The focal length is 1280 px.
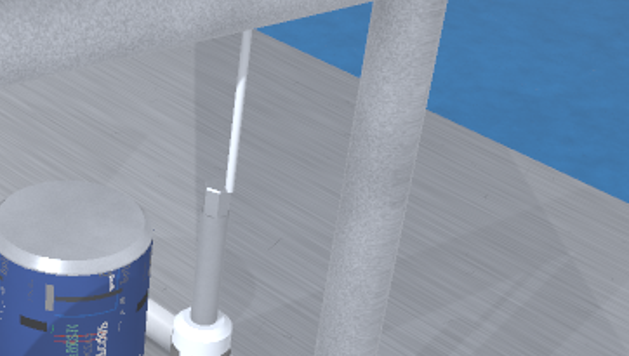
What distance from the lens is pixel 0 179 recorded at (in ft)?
2.589

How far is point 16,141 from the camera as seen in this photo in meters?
0.832

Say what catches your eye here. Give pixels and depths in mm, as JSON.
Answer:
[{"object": "can", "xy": [66, 315], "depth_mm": 543}, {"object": "screwdriver", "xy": [204, 322], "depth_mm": 439}]

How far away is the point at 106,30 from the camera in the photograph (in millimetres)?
336

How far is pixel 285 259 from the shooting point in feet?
2.477

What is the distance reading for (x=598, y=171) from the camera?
2711 mm

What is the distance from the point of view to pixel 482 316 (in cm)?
73.2
